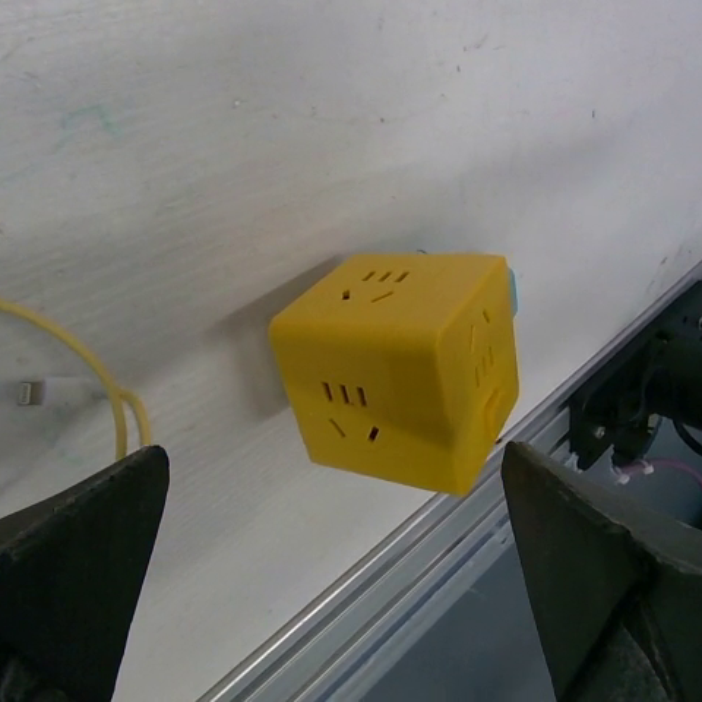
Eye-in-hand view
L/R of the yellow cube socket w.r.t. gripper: Right
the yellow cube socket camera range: 156 millimeters
